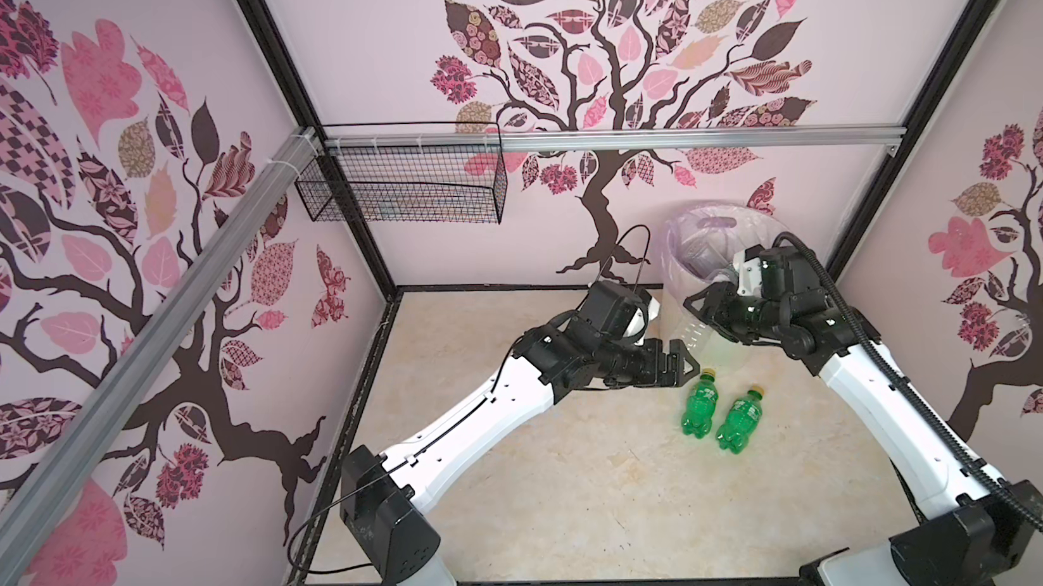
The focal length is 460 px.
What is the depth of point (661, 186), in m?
1.064
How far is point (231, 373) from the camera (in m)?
0.726
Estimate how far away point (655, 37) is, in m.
0.820
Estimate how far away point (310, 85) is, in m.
0.862
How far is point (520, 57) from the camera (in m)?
0.841
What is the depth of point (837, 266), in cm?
120.2
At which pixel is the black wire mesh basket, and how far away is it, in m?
(442, 165), 0.950 m
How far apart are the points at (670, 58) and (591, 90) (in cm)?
15.6
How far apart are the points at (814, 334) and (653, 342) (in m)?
0.201
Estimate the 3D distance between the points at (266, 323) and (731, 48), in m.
0.967
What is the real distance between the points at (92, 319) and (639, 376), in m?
0.651
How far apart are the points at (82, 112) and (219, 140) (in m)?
0.193
